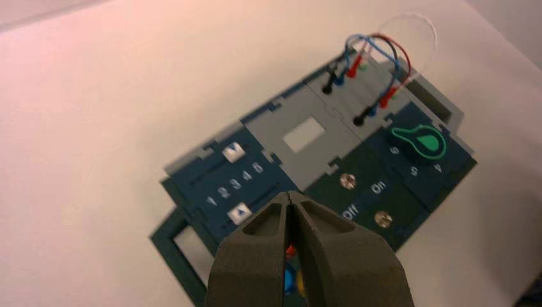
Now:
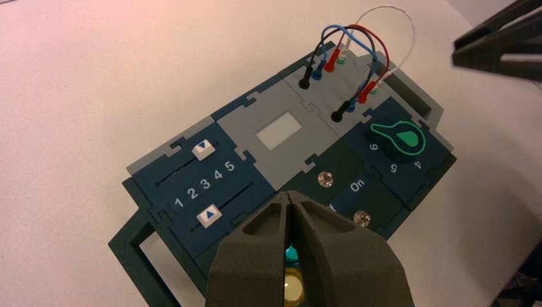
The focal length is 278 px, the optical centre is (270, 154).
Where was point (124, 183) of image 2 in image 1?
[163, 182]
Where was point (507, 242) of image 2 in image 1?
[529, 246]
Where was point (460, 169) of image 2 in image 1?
[481, 172]
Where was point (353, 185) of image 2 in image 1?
[375, 186]
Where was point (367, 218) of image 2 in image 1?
[389, 218]
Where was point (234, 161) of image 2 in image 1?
[261, 163]
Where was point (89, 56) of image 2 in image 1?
[124, 63]
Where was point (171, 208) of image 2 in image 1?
[205, 206]
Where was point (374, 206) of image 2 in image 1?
[394, 207]
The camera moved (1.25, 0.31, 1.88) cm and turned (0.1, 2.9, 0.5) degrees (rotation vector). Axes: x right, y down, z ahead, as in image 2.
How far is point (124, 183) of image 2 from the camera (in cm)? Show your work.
Same point in image 1: (163, 182)
Lens distortion: small
With the camera's turn undone = (163, 182) rotated by (-0.1, -2.9, -0.5) degrees = (147, 184)
Disparity in x = 147 - 124 = 23 px
Pixels from centre = 147 - 270 = -123 px
Depth = (focal length * move right - pixels from centre * move ahead) / disparity = (278 * 1.25 - (-123) * 1.88) / 23 = (347.5 - (-231.24)) / 23 = 578.74 / 23 = 25.2 cm
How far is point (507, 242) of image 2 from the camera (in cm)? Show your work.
Same point in image 1: (529, 246)
Lens distortion: small
With the camera's turn undone = (529, 246) rotated by (-0.1, -2.9, -0.5) degrees = (505, 240)
Disparity in x = 505 - 507 = -2 px, too small to triangulate
Estimated depth: about 39.2 cm
